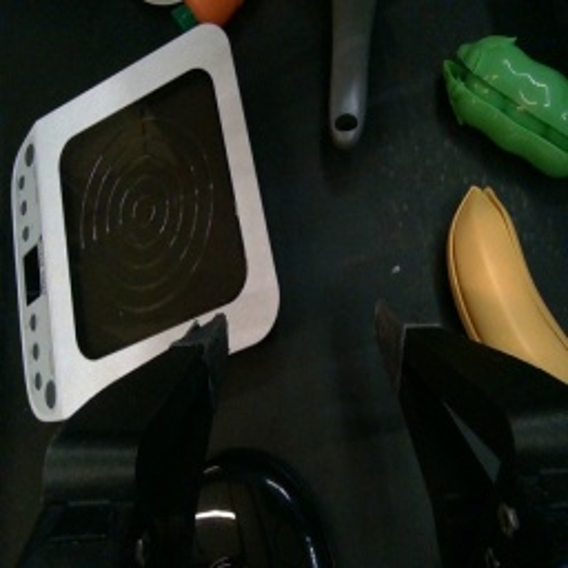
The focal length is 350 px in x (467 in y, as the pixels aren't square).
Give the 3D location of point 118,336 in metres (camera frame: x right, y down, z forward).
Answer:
(-0.103, 0.024, 0.217)

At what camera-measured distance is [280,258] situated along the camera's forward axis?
8.48 inches

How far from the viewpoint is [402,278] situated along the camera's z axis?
19.7 cm

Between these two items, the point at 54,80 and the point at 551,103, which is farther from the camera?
the point at 54,80

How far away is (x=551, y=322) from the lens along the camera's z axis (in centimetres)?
16.9

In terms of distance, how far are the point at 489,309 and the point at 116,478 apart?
0.555 feet

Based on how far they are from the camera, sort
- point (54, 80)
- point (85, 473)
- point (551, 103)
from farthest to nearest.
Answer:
point (54, 80)
point (551, 103)
point (85, 473)

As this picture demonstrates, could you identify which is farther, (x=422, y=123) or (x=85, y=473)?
(x=422, y=123)

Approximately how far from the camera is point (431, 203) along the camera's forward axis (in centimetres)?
19.9

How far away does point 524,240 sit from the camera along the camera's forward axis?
185 mm

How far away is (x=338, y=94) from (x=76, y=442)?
0.18m

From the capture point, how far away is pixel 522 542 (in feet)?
0.22

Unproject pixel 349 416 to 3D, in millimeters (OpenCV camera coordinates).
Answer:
(36, 54, 193)

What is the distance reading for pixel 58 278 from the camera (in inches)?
8.93

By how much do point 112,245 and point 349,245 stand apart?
0.15m

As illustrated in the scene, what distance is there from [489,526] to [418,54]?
0.671ft

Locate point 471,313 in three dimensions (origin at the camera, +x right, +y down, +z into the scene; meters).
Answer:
(0.095, 0.011, 0.175)

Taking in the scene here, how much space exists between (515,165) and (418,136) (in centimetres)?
5.4

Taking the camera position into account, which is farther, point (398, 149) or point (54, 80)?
point (54, 80)

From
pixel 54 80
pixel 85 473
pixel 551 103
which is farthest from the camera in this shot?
pixel 54 80

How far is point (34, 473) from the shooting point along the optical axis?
232 millimetres

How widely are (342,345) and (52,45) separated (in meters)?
0.31

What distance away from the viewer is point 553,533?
0.208 ft
